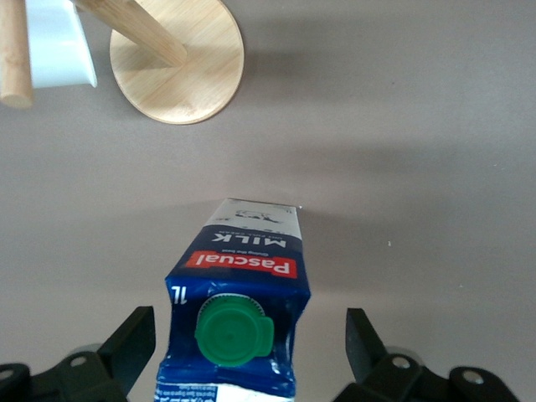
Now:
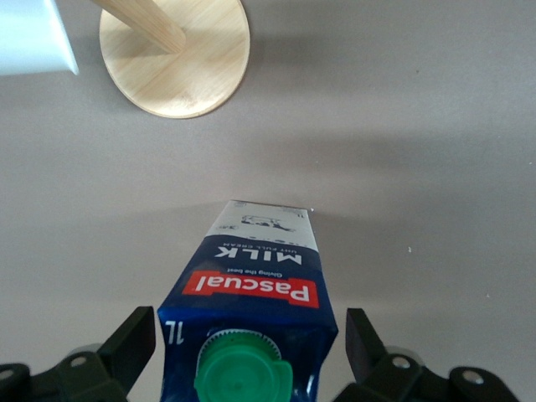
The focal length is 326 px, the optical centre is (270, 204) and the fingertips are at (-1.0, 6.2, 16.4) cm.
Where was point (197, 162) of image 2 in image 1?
[196, 164]
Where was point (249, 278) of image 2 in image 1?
[240, 256]
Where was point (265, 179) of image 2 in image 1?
[257, 179]
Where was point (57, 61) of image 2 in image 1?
[81, 77]
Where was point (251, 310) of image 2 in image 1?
[241, 279]
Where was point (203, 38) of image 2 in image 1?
[203, 54]
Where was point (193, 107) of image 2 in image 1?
[192, 114]
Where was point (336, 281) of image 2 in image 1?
[322, 273]
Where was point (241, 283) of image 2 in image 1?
[233, 260]
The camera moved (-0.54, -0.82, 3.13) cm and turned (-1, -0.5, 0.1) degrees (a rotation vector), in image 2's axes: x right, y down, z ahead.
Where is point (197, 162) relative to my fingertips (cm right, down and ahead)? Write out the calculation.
Same point in image 1: (196, 164)
Lens distortion: small
Without the rotation = (196, 164) rotated by (1, 0.5, -0.1) degrees = (199, 158)
Shift in y = 158 − 162 = -4 px, too small to triangulate
Depth ≈ 30.2 cm
Right of the camera = (x − centre x) × depth / focal length = (197 − 270) × 30.2 / 326 = -6.8 cm
Down from the camera = (y − centre y) × depth / focal length = (162 − 204) × 30.2 / 326 = -3.9 cm
Offset = (right, down, depth) − fingertips = (-6.8, -3.9, 30.2) − (-1.0, 6.2, 16.4) = (-5.8, -10.1, 13.8) cm
Between the fingers? no
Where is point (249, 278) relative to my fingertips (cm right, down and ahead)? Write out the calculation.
Same point in image 1: (240, 256)
Lens distortion: small
Without the rotation = (240, 256) rotated by (1, 0.5, -0.1) degrees = (243, 250)
Shift in y = 250 − 278 = -28 px
Pixels from centre = 250 − 204 = 46 px
Depth = (focal length × move down − pixels from centre × move ahead) / shift = (326 × (-0.82) − 46 × 3.13) / (-28) = (-267.32 − 143.98) / (-28) = -411.3 / (-28) = 14.7 cm
Right of the camera = (x − centre x) × depth / focal length = (249 − 270) × 14.7 / 326 = -0.9 cm
Down from the camera = (y − centre y) × depth / focal length = (278 − 204) × 14.7 / 326 = 3.3 cm
Offset = (right, down, depth) − fingertips = (-0.9, 3.3, 14.7) − (-1.0, 6.2, 16.4) = (0.1, -2.9, -1.7) cm
Between the fingers? no
